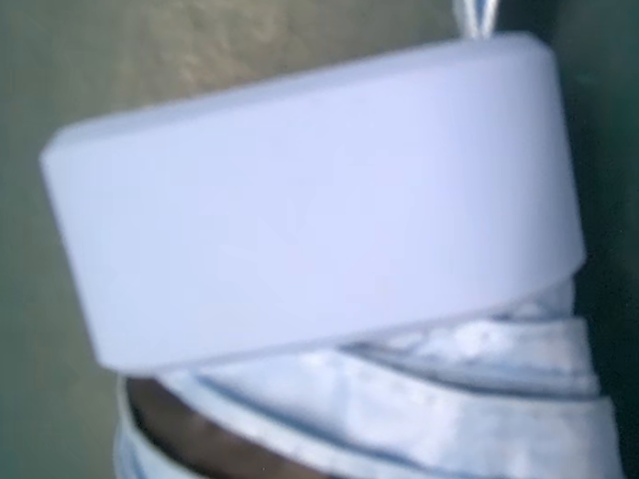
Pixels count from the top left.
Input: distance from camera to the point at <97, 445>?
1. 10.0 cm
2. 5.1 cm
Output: 1
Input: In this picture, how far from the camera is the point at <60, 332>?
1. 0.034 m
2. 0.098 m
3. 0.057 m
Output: 2
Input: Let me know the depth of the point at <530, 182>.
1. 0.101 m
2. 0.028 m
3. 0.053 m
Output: 3
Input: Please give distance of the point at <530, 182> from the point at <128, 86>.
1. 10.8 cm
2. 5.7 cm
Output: 2
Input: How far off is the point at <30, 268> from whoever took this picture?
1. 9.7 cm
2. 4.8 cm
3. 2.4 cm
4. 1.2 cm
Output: 1
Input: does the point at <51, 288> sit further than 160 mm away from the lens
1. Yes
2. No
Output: 2
